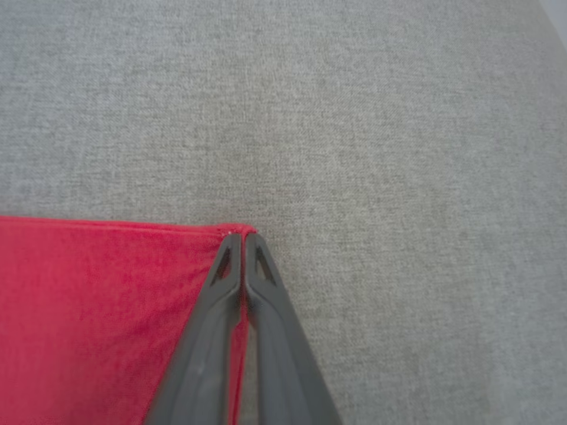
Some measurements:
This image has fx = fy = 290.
[request] Checking: how far is the surface at 460,164 from my camera right now?
1. 7.2cm
2. 12.9cm
[reply] 2.
[request] Estimate the camera's range to the surface at 561,270.
1. 2.6cm
2. 4.4cm
3. 7.5cm
4. 12.6cm
[reply] 4.
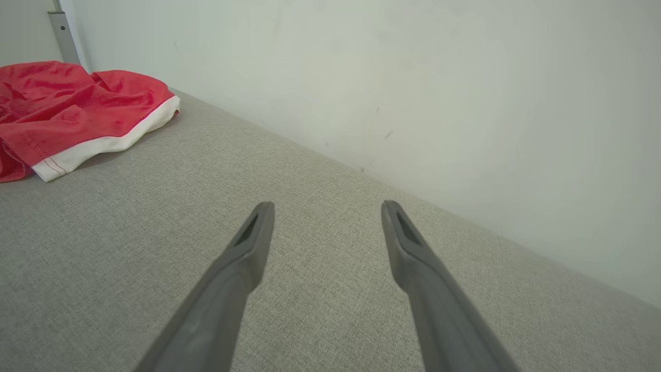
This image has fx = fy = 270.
[request] Checking: how far is the surface at 260,229 from my camera right now?
1. 3.2cm
2. 15.3cm
3. 5.4cm
4. 9.1cm
[reply] 4.
[request] Estimate the camera's range to the surface at 550,265.
1. 28.2cm
2. 49.7cm
3. 87.9cm
[reply] 1.
